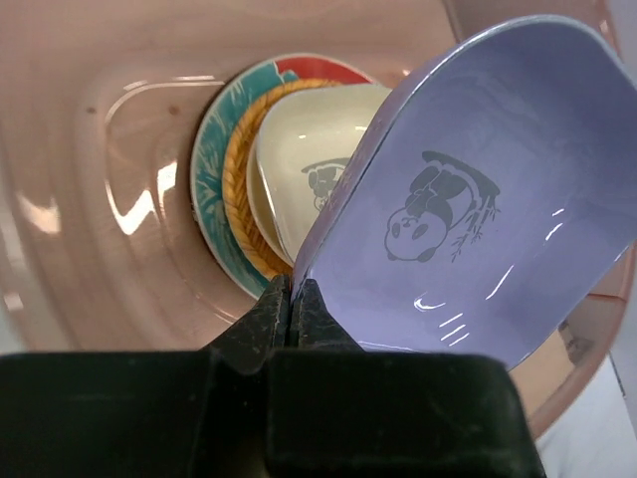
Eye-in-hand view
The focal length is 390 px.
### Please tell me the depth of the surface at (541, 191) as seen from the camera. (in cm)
17.6 cm

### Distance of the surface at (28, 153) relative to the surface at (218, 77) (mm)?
150 mm

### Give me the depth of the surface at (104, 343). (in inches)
10.9 in

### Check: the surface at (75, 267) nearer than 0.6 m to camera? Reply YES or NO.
YES

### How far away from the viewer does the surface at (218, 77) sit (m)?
0.321 m

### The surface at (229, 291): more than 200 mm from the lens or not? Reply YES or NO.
YES

